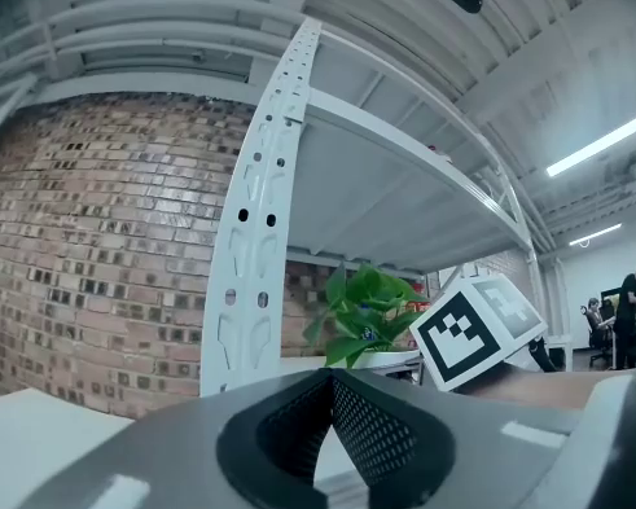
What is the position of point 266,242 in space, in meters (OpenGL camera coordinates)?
(-0.038, 0.009, -0.141)

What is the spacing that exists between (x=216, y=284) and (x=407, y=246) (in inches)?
28.10

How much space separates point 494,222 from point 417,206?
9.03 inches

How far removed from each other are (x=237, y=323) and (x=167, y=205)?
84.5cm

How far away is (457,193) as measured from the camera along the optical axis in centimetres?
34.7

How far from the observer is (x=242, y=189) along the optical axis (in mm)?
149

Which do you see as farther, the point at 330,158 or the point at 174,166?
the point at 174,166

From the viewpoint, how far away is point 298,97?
0.688ft

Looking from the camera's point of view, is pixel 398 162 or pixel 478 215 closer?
pixel 398 162

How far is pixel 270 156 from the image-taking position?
0.17 m

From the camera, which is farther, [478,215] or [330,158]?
[478,215]

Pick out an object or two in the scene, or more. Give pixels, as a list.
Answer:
- plant (365, 316)

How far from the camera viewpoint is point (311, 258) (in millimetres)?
799

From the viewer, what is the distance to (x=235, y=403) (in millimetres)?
63

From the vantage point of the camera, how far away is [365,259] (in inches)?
34.22

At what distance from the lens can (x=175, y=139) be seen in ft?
2.60

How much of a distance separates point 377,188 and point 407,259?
1.826 feet

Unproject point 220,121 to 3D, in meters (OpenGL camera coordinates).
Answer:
(-0.529, 0.730, -0.918)
